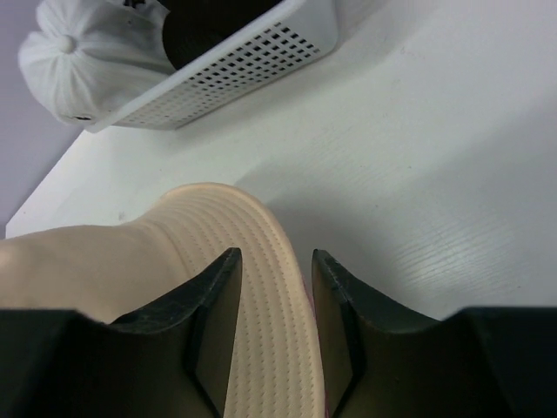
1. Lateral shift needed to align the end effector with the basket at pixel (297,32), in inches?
0.8 inches right
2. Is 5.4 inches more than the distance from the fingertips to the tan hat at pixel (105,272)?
Yes
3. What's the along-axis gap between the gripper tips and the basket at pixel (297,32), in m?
Roughly 0.221 meters
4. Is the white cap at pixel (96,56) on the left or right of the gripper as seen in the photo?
Left
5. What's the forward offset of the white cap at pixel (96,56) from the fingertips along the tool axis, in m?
Roughly 0.242 meters
